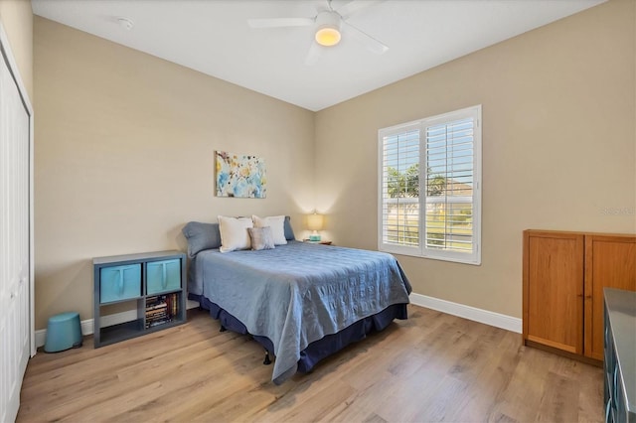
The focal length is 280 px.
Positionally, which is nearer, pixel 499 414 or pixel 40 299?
pixel 499 414

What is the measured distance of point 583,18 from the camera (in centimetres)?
234

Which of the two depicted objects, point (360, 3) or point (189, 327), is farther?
point (189, 327)

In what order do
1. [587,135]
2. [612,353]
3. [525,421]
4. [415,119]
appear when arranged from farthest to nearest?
1. [415,119]
2. [587,135]
3. [525,421]
4. [612,353]

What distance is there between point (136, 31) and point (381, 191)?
320 centimetres

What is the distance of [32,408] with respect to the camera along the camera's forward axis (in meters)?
1.65

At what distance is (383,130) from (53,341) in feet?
13.3

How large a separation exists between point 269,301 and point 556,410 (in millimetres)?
1893

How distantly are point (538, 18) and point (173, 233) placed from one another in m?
4.16

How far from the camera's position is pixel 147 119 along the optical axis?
9.88ft

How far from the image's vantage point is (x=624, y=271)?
77.7 inches

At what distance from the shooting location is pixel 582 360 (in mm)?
2156

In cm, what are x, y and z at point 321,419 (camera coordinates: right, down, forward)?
(2, 119, 158)

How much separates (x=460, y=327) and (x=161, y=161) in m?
3.65

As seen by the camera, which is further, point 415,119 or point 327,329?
point 415,119

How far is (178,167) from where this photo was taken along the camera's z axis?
324cm

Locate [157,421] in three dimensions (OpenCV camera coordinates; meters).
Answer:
(-0.91, 1.19, 1.57)

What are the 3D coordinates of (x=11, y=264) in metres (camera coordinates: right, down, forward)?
(-1.72, 0.30, 1.55)

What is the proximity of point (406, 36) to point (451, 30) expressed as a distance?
1.30 ft

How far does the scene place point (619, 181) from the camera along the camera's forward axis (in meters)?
2.19

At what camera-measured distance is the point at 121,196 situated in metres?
2.84

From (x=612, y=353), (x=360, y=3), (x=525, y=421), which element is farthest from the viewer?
(x=360, y=3)

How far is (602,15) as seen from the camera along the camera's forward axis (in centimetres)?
226
